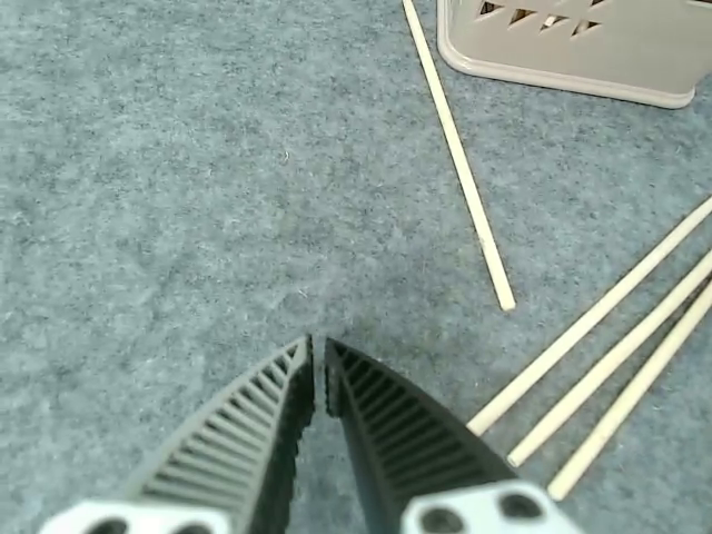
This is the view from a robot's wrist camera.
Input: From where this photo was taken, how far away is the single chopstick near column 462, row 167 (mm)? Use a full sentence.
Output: Seen from the camera, the single chopstick near column 462, row 167 lies at a depth of 196 millimetres.
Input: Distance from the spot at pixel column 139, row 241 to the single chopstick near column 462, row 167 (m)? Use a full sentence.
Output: A string stretched from the single chopstick near column 462, row 167 to the spot at pixel column 139, row 241 would measure 0.121 metres.
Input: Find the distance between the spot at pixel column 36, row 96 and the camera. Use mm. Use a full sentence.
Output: In this image, the depth of the spot at pixel column 36, row 96 is roughly 189 millimetres.
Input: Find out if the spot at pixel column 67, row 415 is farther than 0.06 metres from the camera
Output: Yes
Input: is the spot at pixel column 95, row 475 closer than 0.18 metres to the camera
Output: Yes
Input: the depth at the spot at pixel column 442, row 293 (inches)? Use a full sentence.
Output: Relative to the camera, the spot at pixel column 442, row 293 sits at a depth of 6.7 inches.
